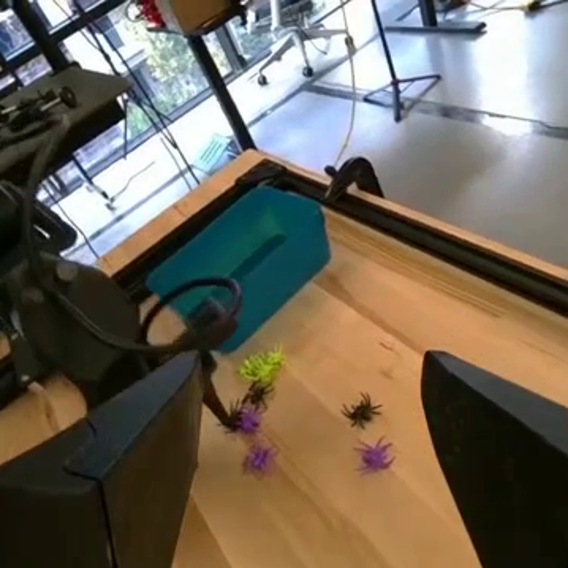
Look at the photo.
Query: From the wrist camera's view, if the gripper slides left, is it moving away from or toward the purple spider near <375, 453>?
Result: Away from.
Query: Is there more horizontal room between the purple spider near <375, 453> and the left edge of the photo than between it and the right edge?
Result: Yes.
